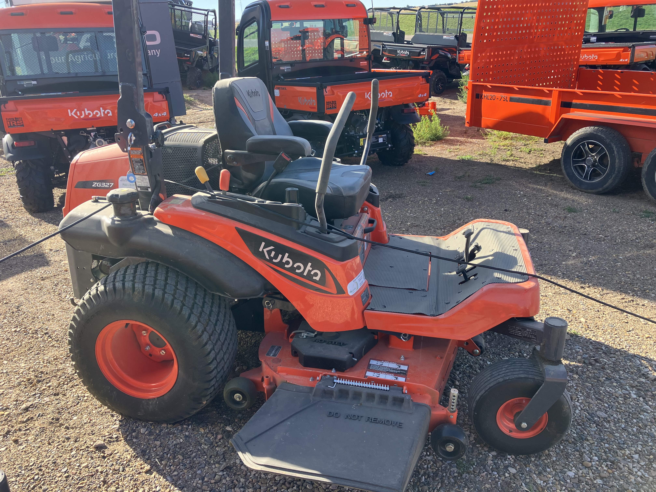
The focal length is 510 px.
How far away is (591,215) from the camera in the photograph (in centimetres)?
545

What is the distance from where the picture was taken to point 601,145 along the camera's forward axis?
590 centimetres

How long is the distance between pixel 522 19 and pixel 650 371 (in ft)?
17.6

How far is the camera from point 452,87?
595 inches

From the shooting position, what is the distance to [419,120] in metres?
7.35

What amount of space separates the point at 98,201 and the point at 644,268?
4.17m

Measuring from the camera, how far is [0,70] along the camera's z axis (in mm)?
6305

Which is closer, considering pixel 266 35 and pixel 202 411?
pixel 202 411

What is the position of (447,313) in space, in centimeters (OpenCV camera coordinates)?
(57, 32, 244)

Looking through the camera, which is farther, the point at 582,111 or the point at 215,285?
the point at 582,111

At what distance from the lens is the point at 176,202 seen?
2.60m

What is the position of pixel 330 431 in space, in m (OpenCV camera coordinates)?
(0.01, 0.80, 2.21)

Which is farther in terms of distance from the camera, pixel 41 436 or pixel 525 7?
pixel 525 7

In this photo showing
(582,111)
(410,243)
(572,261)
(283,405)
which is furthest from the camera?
(582,111)

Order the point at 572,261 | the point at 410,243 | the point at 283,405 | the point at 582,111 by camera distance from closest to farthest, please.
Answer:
the point at 283,405
the point at 410,243
the point at 572,261
the point at 582,111

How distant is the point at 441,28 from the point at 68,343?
14.1m

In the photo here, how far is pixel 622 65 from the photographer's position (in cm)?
877

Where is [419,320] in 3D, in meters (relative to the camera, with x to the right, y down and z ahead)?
(0.44, 0.36, 2.47)

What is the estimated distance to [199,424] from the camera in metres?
2.64

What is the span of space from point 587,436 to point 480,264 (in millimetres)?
1007

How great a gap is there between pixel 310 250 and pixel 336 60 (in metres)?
5.88

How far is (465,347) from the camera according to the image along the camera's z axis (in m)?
2.83

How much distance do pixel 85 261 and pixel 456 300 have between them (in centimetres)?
207
